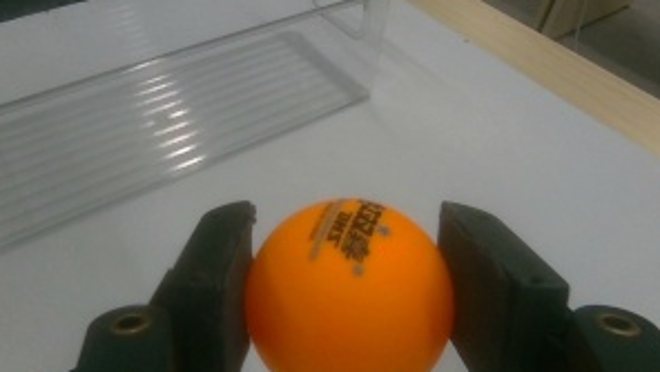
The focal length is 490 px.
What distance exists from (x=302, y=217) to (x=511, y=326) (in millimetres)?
36

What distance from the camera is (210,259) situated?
0.247ft

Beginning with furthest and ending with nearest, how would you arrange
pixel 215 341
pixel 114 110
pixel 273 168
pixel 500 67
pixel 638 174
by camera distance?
pixel 500 67
pixel 638 174
pixel 273 168
pixel 114 110
pixel 215 341

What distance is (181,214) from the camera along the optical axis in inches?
9.38

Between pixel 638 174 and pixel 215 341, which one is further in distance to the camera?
pixel 638 174

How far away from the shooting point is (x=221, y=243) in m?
0.080

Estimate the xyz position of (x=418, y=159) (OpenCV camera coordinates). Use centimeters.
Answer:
(5.0, -1.5, 28.3)

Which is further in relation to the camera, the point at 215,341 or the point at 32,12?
the point at 32,12

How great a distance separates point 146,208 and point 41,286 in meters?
0.059

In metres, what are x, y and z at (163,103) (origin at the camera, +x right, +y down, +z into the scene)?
(-0.084, -0.041, 0.241)

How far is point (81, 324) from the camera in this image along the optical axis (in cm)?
19.4

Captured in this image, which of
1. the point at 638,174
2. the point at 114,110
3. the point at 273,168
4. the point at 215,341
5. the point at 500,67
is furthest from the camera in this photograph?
the point at 500,67

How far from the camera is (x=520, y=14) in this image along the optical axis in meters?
1.833

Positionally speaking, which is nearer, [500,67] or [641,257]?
[641,257]

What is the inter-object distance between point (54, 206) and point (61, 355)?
8.0 centimetres

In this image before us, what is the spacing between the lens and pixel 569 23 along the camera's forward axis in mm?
1696

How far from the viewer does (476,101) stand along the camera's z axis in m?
0.325

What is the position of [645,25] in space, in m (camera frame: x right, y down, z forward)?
(1.125, -0.572, 1.818)

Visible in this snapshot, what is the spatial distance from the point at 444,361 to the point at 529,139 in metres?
0.163

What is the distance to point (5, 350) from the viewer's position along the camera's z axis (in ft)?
0.601

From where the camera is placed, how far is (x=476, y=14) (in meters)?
0.442

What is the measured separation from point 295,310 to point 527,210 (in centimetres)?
22.2

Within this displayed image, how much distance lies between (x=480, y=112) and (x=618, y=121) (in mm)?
115
